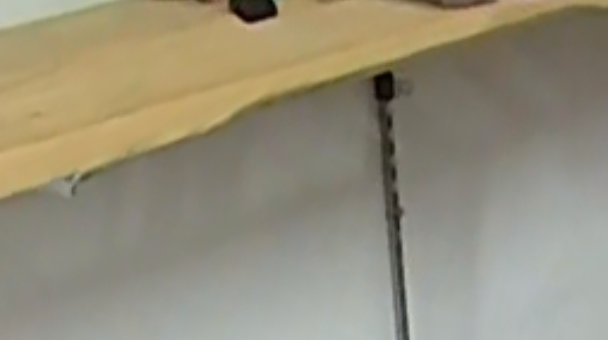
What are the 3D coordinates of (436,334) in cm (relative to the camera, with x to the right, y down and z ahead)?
(13.0, 16.1, 132.6)

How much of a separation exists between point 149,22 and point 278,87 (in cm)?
16.1

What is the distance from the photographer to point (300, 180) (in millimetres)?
1089

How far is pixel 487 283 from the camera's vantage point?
135.7cm

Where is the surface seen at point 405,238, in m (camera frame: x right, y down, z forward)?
(0.094, 0.064, 1.260)

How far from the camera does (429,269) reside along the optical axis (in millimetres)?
1294

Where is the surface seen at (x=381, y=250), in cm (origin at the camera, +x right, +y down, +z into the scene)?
(7.1, 7.3, 123.5)

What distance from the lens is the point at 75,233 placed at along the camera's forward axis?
0.983 meters

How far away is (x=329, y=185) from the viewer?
112.2cm

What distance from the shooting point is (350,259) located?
1194 millimetres

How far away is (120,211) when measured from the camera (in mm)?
992

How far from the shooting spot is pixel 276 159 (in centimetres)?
104.4

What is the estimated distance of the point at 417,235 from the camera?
126.7 cm

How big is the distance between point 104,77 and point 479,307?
67.7 cm
